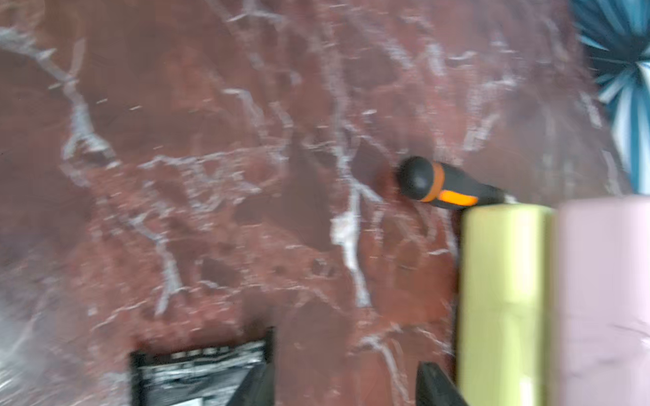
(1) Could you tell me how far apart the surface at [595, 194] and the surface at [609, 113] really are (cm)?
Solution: 13.0 centimeters
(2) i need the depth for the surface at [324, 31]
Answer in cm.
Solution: 25.5 centimeters
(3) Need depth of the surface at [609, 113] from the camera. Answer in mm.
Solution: 454 millimeters
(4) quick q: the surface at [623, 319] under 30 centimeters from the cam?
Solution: Yes
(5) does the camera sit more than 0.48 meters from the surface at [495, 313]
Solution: No
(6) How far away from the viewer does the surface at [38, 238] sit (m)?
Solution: 0.173 meters
